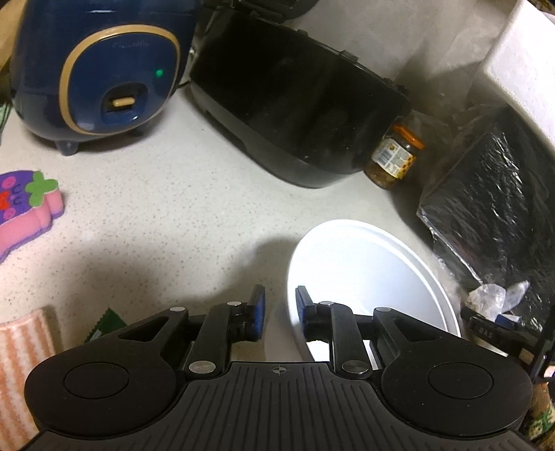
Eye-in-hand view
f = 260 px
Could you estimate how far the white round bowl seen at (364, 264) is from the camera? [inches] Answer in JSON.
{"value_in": 7.5}
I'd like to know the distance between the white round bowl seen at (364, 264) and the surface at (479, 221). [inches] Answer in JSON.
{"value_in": 10.5}
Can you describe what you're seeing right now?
My black gripper is at a white bowl on a light countertop, with a blue rice cooker, a black appliance, a small jar and black plastic around it.
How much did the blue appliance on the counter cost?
I can't tell its price from a photo.
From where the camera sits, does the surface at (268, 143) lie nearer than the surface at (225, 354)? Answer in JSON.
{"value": false}
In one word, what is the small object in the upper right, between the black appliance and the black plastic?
Jar
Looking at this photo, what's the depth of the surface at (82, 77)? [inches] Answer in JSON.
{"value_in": 5.1}
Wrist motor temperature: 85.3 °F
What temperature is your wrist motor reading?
My wrist motor is reading 85.3 °F.
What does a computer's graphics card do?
It processes and renders the images that are shown on the screen.
